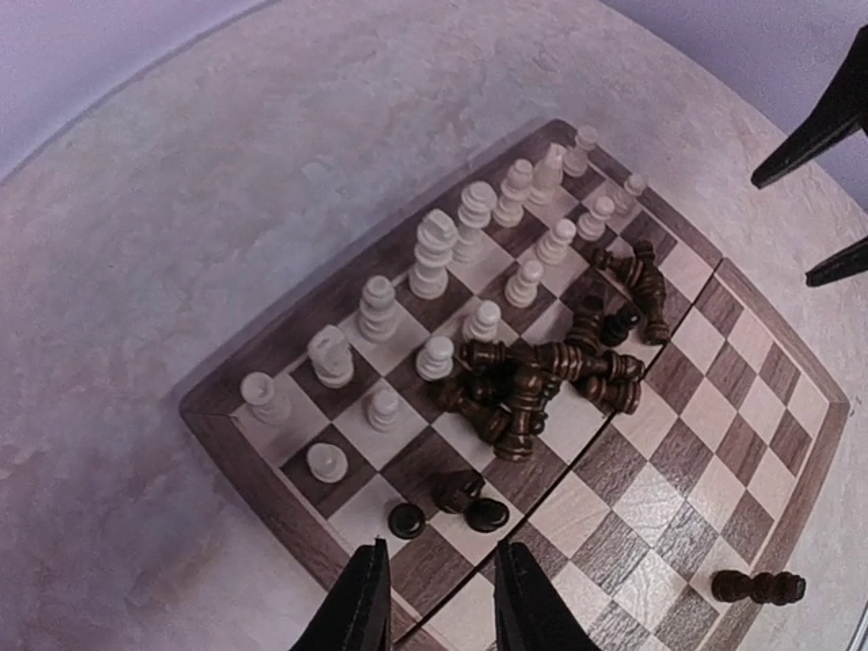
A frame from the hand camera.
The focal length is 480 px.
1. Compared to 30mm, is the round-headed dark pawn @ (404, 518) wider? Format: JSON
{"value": false}
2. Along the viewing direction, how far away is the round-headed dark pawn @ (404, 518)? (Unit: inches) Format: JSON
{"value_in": 7.3}
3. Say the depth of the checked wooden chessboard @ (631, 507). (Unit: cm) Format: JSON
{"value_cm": 20.0}
